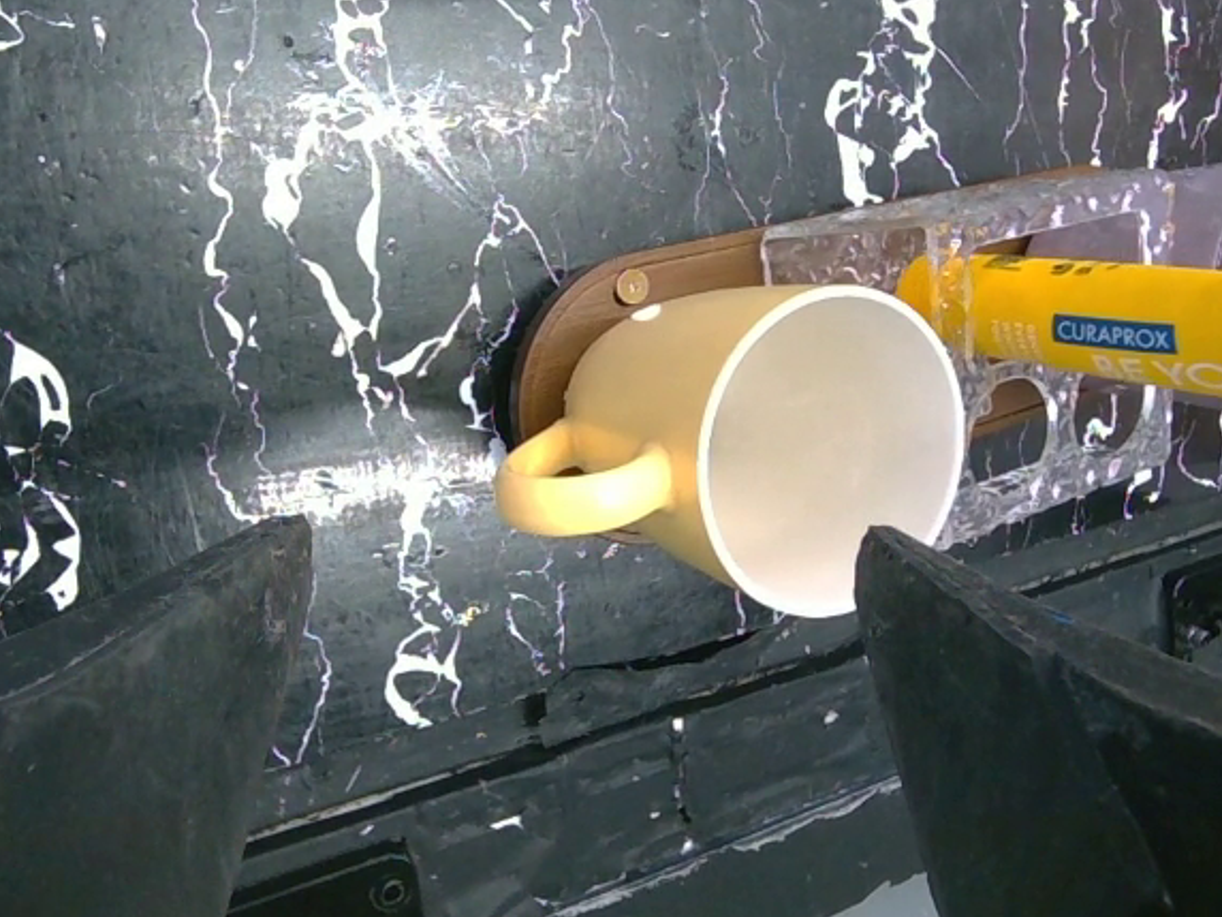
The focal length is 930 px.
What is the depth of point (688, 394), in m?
0.211
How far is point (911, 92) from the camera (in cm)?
37.5
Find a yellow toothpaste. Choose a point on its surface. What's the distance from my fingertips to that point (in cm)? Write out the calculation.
Where the fingertips would meet: pixel (579, 542), depth ≈ 14.9 cm
Yellow toothpaste: pixel (1212, 332), depth ≈ 20.5 cm
Forward = object depth − fingertip depth = 20.5 − 14.9 = 5.6 cm
Right of the fingertips ≈ 14.1 cm
Down from the fingertips ≈ -4.0 cm
Straight-line distance = √(forward² + right² + down²) = √(5.6² + 14.1² + (-4.0)²) = 15.7 cm
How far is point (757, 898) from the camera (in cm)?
39.8
